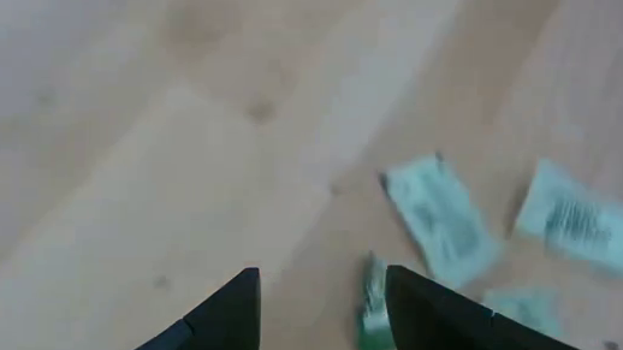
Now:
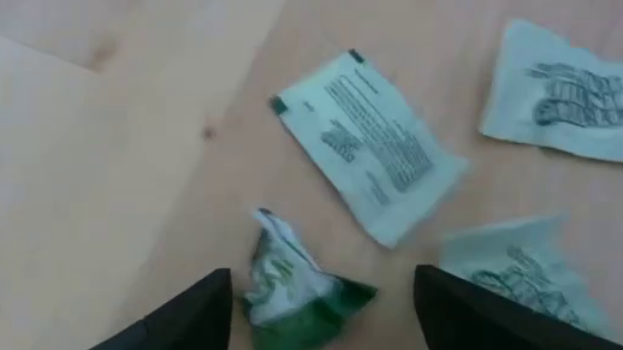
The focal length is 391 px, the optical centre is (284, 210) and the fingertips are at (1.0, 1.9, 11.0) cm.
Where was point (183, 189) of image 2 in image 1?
[313, 225]
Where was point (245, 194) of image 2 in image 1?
[358, 237]
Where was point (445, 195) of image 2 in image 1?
[488, 265]
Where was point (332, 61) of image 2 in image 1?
[425, 159]
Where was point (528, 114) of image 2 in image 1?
[543, 220]
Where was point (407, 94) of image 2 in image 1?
[470, 191]
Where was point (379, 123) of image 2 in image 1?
[451, 207]
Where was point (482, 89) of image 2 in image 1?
[518, 196]
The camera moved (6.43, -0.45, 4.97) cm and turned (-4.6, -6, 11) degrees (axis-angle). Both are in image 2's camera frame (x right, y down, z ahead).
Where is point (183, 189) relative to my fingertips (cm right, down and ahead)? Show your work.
Match in image 1: (313, 225)
Lens distortion: small
Corrected for the turn = (313, 225) rotated by (4.6, 6, -11) degrees = (354, 184)
Shift in x = 354 - 183 = 171 px
Pixels from centre = 354 - 284 = 70 px
Depth = (focal length * move right - pixels from centre * move ahead) / shift = (391 * 6.43 - 70 * 4.97) / 171 = (2514.13 - 347.9) / 171 = 2166.23 / 171 = 12.7 cm
Right of the camera = (x - centre x) * depth / focal length = (183 - 284) * 12.7 / 391 = -3.3 cm
Down from the camera = (y - centre y) * depth / focal length = (189 - 210) * 12.7 / 391 = -0.7 cm
Offset = (right, down, depth) - fingertips = (-3.3, -0.7, 12.7) - (1.0, 1.9, 11.0) = (-4.3, -2.6, 1.7) cm
Would the fingertips close on that exact spot? no
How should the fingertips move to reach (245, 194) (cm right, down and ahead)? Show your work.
Match in image 1: (358, 237)
Lens distortion: small
Corrected for the turn = (358, 237) rotated by (4.6, 6, -11) degrees = (402, 187)
Shift in x = 402 - 245 = 157 px
Pixels from centre = 402 - 284 = 118 px
Depth = (focal length * move right - pixels from centre * move ahead) / shift = (391 * 6.43 - 118 * 4.97) / 157 = (2514.13 - 586.46) / 157 = 1927.67 / 157 = 12.3 cm
Right of the camera = (x - centre x) * depth / focal length = (245 - 284) * 12.3 / 391 = -1.2 cm
Down from the camera = (y - centre y) * depth / focal length = (194 - 210) * 12.3 / 391 = -0.5 cm
Offset = (right, down, depth) - fingertips = (-1.2, -0.5, 12.3) - (1.0, 1.9, 11.0) = (-2.2, -2.4, 1.3) cm
Would the fingertips close on that exact spot? no
